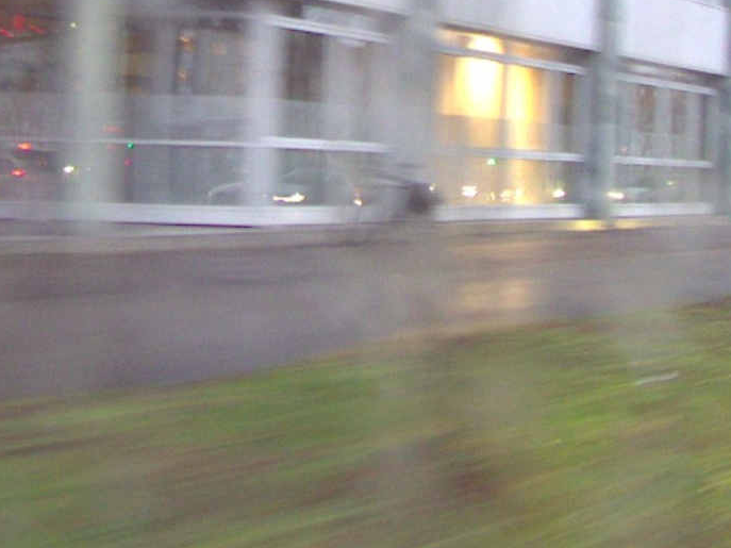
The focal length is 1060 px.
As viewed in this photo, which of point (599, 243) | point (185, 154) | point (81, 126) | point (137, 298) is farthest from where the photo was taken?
point (599, 243)

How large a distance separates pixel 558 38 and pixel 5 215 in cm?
967

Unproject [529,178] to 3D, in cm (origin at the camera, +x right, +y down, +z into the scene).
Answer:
(264, -156, 1808)

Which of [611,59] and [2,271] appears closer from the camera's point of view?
[2,271]

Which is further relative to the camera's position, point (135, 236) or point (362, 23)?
point (362, 23)

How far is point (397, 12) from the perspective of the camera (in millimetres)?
14440

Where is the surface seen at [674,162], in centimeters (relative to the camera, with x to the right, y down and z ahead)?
(580, -210, 2128)

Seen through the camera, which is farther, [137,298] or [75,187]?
[75,187]

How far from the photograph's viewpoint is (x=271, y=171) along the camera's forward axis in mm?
12864

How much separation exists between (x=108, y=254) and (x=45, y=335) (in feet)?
15.5

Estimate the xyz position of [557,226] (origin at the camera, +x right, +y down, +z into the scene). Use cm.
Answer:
(296, -76, 1742)

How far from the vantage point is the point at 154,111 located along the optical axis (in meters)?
12.6

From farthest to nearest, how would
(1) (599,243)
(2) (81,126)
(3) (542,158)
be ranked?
(3) (542,158), (1) (599,243), (2) (81,126)

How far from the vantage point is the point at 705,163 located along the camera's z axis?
908 inches

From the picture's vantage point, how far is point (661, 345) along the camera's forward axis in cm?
708

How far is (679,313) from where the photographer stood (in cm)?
833

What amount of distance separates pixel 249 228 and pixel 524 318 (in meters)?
5.70

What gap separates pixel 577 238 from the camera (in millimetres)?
15016

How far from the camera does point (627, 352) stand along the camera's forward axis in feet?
22.2

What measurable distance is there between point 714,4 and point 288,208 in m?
12.3

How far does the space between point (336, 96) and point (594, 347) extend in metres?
7.63

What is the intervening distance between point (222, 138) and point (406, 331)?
276 inches

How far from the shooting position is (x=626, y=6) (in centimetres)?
1866
